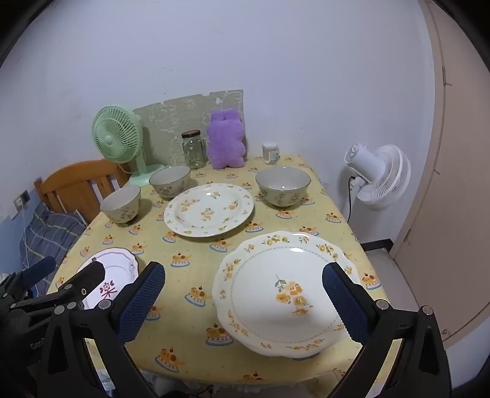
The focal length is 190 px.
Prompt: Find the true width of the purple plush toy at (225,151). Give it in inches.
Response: 4.8 in.

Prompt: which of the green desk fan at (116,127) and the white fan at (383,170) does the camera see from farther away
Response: The white fan.

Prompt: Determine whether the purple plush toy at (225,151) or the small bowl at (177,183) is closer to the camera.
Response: The small bowl.

